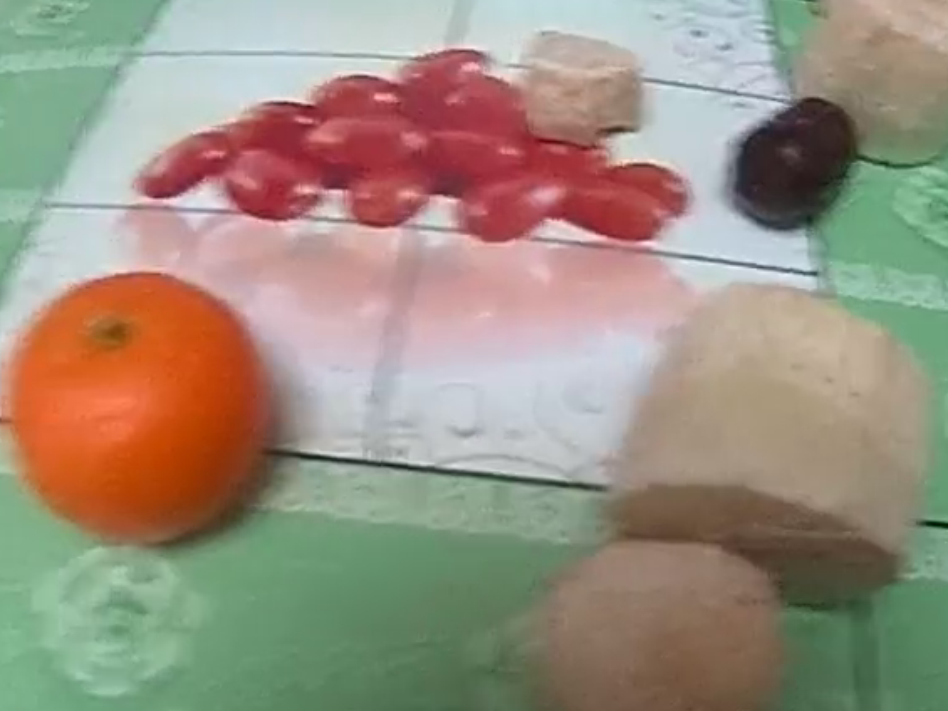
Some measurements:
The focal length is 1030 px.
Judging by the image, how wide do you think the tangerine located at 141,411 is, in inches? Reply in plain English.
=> I'd say 1.3 inches.
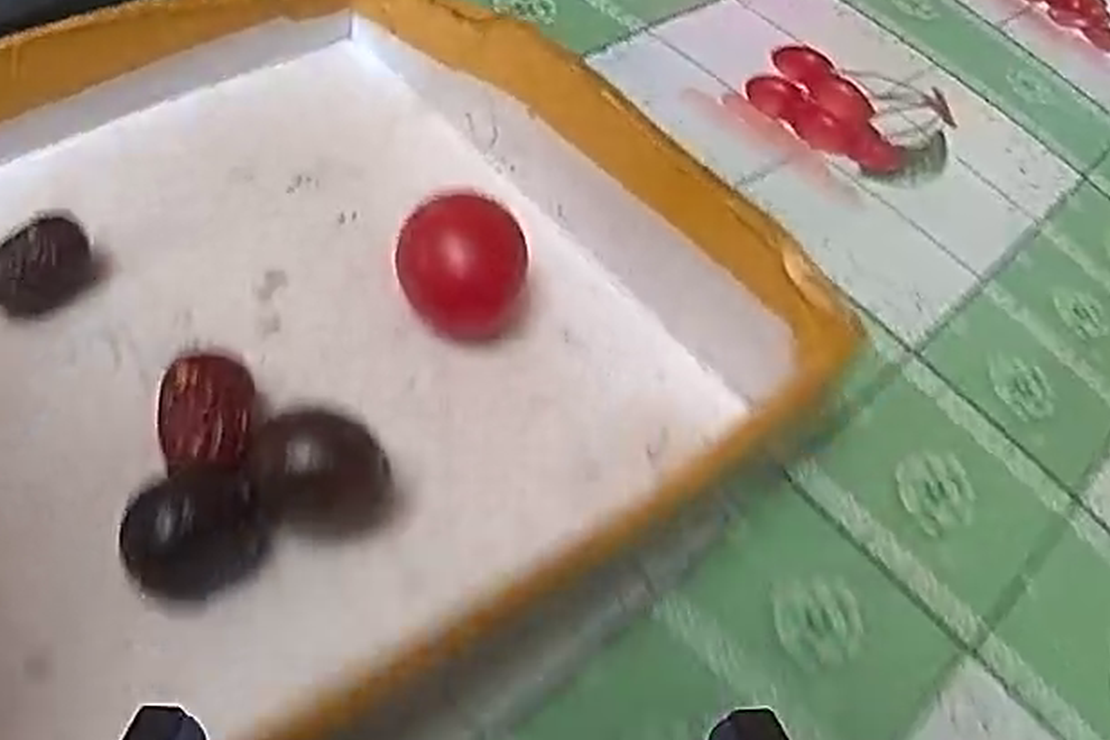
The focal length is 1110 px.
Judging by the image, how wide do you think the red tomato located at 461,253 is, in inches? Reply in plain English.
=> I'd say 1.1 inches.
